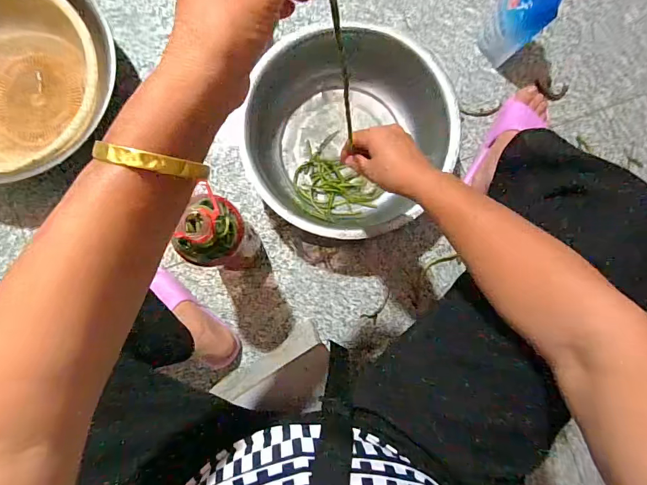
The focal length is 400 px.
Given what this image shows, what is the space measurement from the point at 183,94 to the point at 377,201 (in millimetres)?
555

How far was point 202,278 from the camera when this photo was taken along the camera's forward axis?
2.331 ft

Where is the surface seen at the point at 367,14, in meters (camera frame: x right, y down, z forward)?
(0.079, -0.427, 0.782)

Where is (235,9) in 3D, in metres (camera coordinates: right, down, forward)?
(-0.043, -0.112, 0.196)

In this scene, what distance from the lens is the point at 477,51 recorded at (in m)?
0.779

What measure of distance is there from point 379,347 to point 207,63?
61.8 centimetres

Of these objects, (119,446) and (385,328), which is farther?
(385,328)

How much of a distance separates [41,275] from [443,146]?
0.621 meters

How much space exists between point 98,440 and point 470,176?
68.9 centimetres

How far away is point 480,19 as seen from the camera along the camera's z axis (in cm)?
78.7

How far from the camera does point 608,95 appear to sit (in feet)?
2.611

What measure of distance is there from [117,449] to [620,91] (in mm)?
999

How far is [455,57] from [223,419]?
28.85 inches

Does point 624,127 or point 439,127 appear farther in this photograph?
point 624,127

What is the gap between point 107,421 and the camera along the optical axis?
406mm

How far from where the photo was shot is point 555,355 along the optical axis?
0.973 feet

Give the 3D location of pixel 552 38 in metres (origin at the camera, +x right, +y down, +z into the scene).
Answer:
(0.425, -0.379, 0.799)

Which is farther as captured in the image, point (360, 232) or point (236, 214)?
point (360, 232)

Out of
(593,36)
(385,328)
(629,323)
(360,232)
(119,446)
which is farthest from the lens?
(593,36)

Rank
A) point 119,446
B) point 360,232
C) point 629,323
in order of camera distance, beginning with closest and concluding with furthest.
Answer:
point 629,323
point 119,446
point 360,232

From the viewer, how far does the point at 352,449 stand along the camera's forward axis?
34.0 centimetres

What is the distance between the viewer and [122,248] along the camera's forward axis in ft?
0.642

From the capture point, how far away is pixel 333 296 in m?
0.730
